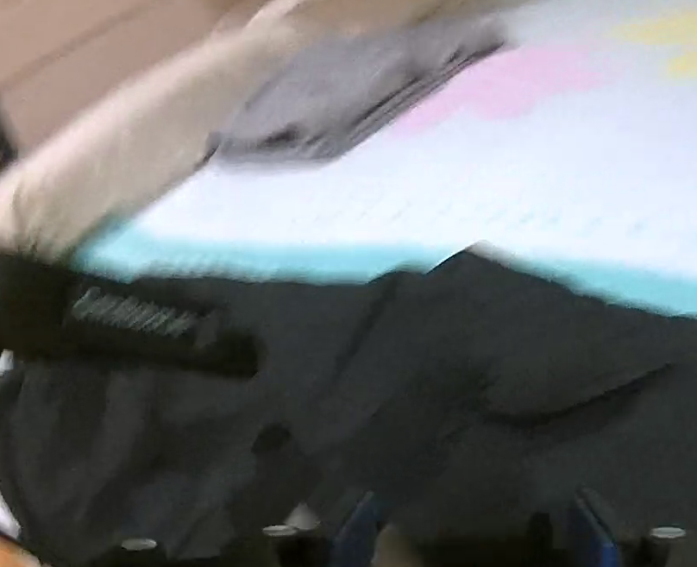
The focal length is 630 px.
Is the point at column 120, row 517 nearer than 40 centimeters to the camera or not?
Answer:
Yes.
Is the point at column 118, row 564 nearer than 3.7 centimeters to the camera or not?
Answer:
No.
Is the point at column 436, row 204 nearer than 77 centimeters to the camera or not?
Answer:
Yes.
